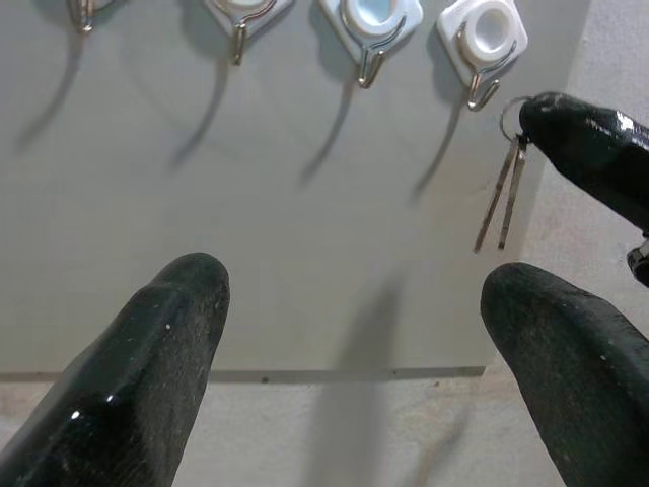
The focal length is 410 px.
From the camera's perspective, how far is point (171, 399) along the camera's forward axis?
0.068 metres

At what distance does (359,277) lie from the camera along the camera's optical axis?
24.8 centimetres

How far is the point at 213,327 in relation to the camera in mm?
91

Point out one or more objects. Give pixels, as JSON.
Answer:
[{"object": "keys", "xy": [509, 197]}]

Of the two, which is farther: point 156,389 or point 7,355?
point 7,355

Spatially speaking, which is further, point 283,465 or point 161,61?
point 283,465

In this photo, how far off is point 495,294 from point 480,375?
0.227 meters

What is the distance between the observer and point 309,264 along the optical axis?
238mm

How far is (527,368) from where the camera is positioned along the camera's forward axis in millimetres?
84

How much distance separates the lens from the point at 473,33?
0.710 feet

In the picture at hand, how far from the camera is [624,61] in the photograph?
252 millimetres

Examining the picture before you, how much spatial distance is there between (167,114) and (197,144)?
0.019m

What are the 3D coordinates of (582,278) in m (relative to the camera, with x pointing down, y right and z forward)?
(0.024, 0.181, 0.295)

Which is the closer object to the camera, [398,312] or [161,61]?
[161,61]

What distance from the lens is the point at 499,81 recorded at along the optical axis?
23.1cm

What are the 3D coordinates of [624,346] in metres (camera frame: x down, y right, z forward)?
(0.016, 0.046, 0.064)

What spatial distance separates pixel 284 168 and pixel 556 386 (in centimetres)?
17.2
